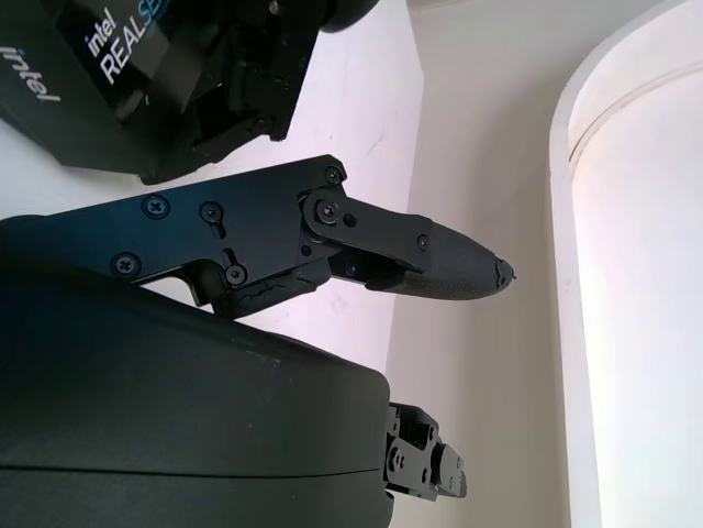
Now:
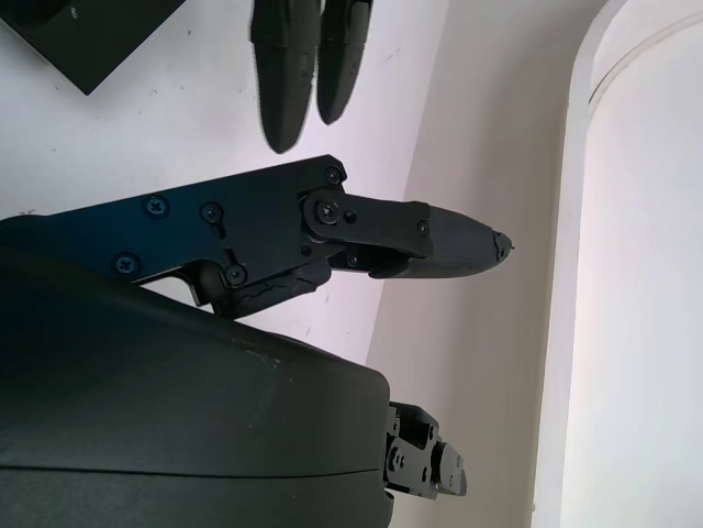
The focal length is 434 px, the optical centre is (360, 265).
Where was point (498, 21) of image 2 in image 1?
[471, 98]
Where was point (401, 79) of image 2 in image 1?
[387, 161]
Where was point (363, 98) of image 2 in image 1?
[353, 187]
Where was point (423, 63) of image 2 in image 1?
[405, 142]
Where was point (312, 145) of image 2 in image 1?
hidden
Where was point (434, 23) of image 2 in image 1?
[412, 105]
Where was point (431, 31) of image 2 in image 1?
[409, 112]
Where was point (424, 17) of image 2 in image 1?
[402, 101]
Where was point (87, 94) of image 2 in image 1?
hidden
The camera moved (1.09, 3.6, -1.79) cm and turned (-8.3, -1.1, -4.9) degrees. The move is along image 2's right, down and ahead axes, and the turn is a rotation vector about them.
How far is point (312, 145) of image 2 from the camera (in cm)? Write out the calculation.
In image 1: hidden, so can't triangulate
Depth by eye: about 45.2 cm
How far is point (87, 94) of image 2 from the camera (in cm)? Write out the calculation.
In image 1: hidden, so can't triangulate
Depth by eye: about 21.1 cm
